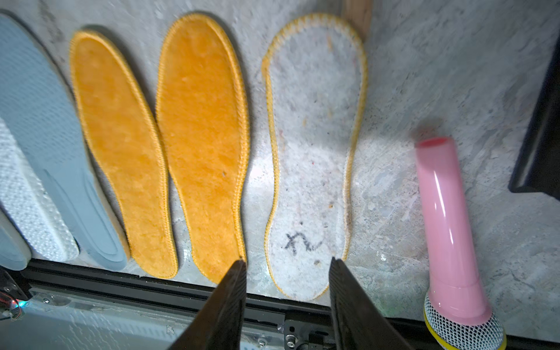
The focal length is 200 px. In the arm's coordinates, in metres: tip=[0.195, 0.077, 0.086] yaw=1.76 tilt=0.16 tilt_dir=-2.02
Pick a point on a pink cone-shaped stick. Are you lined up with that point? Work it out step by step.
Pink cone-shaped stick: pixel (445, 218)
Where the gripper would land: (298, 198)
Offset right in the picture ≈ 0.103 m
Offset up in the picture ≈ 0.007 m (measured parallel to the ground, though from here the point appears below the landing spot)
Picture right, in the arm's axes = (cos(yaw), sin(yaw)) = (cos(1.76), sin(1.76)) = (-0.188, 0.982)
Picture up, in the arm's axes = (-sin(yaw), cos(yaw)) = (-0.982, -0.188)
Move = offset right × picture right + offset up × picture up = 0.103 × (-0.188, 0.982) + 0.007 × (-0.982, -0.188) = (-0.026, 0.100) m
New position = tip + move = (0.195, 0.077) + (-0.026, 0.100) = (0.169, 0.177) m
Distance to move = √((-0.026)² + 0.100²) = 0.103 m
Lined up (within 0.02 m)? 0.103 ≥ 0.02, so no
